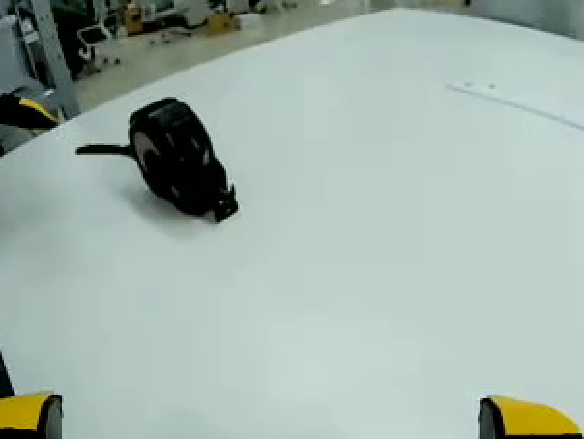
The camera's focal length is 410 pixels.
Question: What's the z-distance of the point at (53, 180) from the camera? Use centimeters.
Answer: 41.3 centimeters

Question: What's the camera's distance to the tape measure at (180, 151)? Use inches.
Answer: 12.0 inches

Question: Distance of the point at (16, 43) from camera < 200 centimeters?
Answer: yes

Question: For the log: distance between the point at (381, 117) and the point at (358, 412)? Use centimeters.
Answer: 32.2 centimeters

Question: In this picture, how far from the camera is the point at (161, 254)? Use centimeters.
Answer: 28.9 centimeters

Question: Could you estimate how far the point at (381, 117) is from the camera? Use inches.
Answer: 16.7 inches

